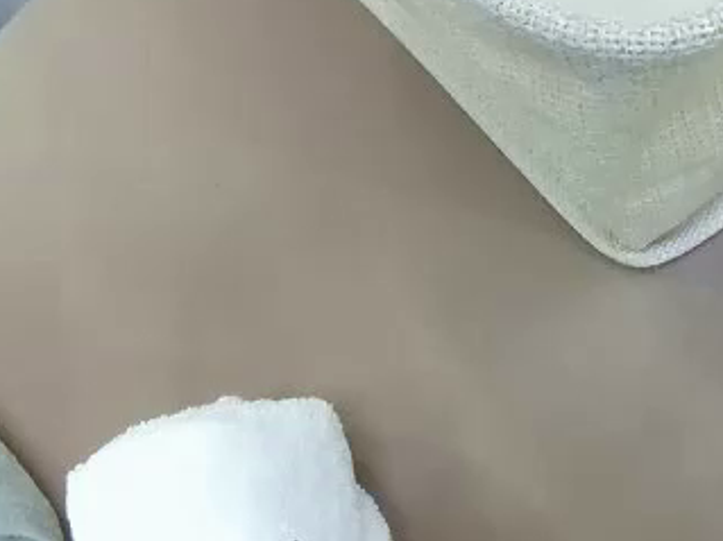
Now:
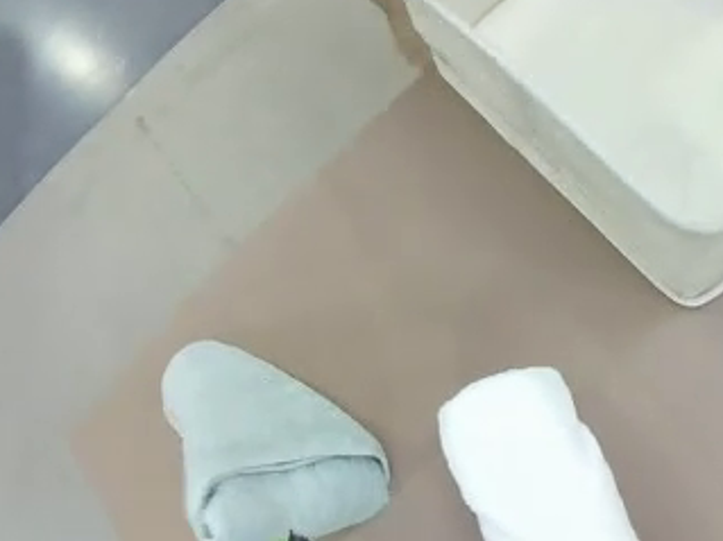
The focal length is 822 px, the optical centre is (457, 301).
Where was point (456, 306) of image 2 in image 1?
[187, 250]
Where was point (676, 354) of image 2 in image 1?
[603, 364]
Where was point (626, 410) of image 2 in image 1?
[491, 477]
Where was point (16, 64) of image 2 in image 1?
out of view
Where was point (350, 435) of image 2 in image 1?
out of view
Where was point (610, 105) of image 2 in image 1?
out of view
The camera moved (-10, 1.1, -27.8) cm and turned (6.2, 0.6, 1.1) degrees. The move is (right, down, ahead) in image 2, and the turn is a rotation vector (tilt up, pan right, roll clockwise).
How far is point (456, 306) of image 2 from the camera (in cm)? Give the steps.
Same point in image 1: (187, 250)
Lens distortion: too large to triangulate
Estimated depth ≈ 56.4 cm
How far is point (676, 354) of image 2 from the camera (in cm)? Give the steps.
Same point in image 1: (603, 364)
Lens distortion: small
With the camera's turn undone = (603, 364) rotated by (-6.2, -0.6, -1.1) degrees = (598, 452)
Parallax in y = 452 - 354 = 98 px
Pixels from centre = 452 - 301 = 151 px
Depth = (focal length * move down - pixels from centre * move ahead) / parallax = (822 * 1.1 - 151 * (-27.8)) / 98 = (904.2 - (-4197.8)) / 98 = 5102 / 98 = 52.1 cm
